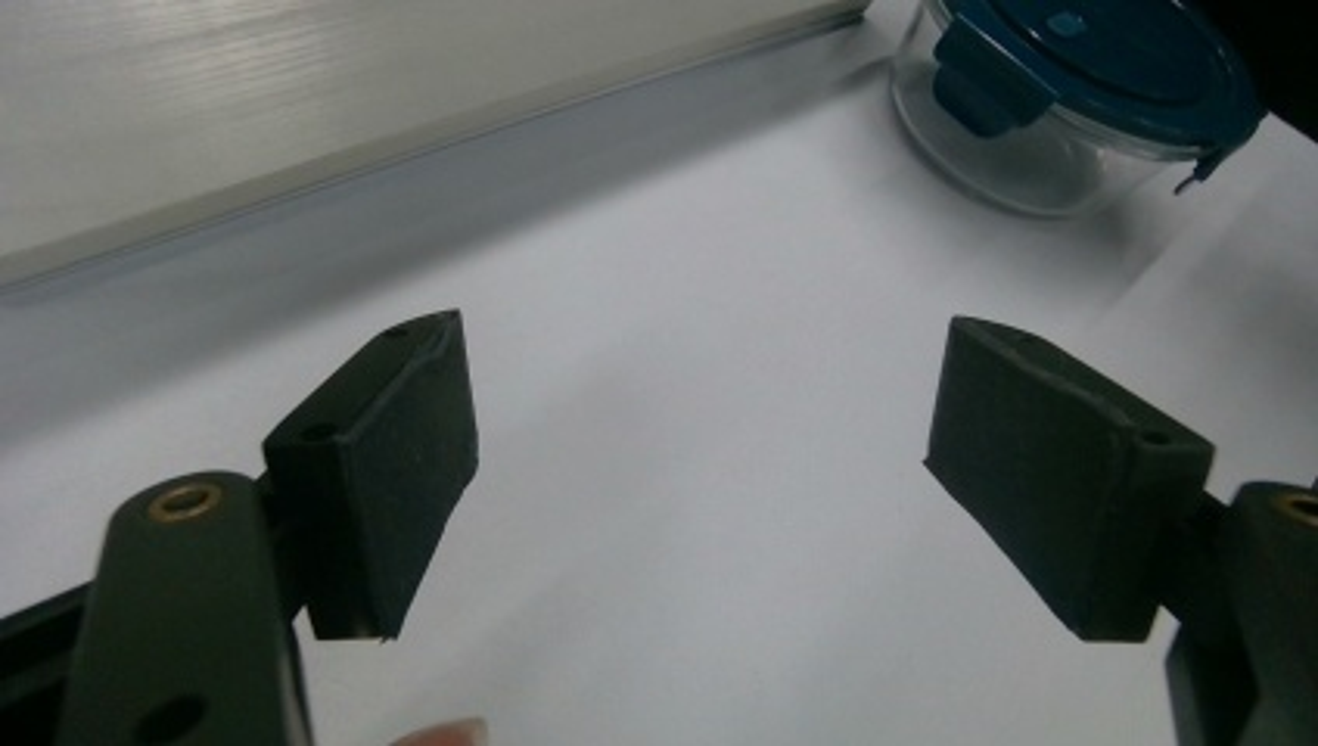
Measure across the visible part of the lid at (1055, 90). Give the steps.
Real size ≈ 13.5 cm
Edge pixels: (937, 90), (1251, 90)
Apparent size = 1251 - 937 = 314 px
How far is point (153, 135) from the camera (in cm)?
19.9
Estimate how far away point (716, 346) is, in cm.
23.1
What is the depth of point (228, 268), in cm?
19.8
